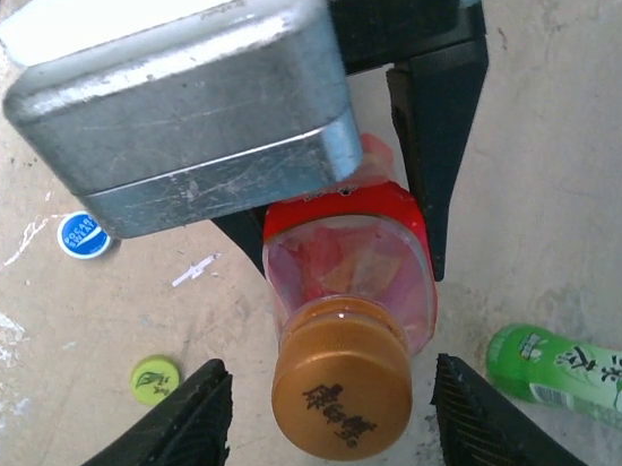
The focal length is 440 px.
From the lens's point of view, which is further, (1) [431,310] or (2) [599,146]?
(2) [599,146]

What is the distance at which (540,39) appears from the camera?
0.427 metres

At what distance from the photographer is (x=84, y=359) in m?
0.280

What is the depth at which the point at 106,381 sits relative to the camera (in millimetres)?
285

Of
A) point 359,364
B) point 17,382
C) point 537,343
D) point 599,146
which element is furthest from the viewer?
point 599,146

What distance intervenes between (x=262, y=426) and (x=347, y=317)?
25.9cm

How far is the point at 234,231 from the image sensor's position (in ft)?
0.445

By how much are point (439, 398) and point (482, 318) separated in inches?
13.11

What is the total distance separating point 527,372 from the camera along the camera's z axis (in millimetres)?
350

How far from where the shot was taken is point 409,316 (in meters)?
0.128

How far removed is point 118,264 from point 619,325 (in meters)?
0.496

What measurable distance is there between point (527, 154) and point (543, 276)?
0.120m

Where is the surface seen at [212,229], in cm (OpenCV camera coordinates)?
(-6.8, -0.3, 31.0)

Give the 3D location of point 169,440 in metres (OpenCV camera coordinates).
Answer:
(-0.020, 0.030, 0.064)

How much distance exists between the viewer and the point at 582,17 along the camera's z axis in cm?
45.0

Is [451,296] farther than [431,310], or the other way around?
[451,296]

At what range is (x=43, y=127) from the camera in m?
0.053

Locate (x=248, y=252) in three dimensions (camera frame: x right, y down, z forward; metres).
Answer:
(-0.020, 0.006, 0.142)

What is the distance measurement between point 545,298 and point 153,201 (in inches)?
17.60

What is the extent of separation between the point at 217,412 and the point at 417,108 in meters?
0.085

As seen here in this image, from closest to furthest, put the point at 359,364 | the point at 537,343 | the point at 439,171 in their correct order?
the point at 359,364 < the point at 439,171 < the point at 537,343

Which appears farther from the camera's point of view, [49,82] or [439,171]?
[439,171]

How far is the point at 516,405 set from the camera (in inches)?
16.13
